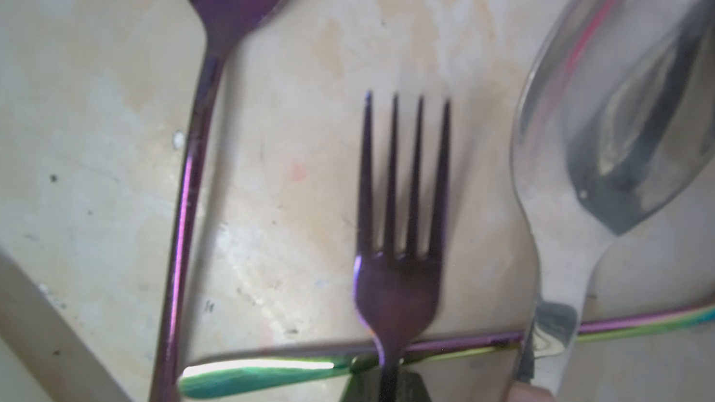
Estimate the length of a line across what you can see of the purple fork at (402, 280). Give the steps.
True size ≈ 2.2 cm
Edge pixels: (355, 278), (440, 283)
Apparent size = √((440 − 355)² + (283 − 278)²) = 85 px
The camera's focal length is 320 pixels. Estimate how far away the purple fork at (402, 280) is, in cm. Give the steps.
Distance = focal length × true size / apparent size = 320 × 2.2 / 85 = 8.3 cm
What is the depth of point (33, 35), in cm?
8.4
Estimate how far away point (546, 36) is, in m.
0.07
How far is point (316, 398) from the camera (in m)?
0.09
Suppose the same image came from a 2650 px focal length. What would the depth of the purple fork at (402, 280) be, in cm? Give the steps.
Distance = focal length × true size / apparent size = 2650 × 2.2 / 85 = 68.6 cm
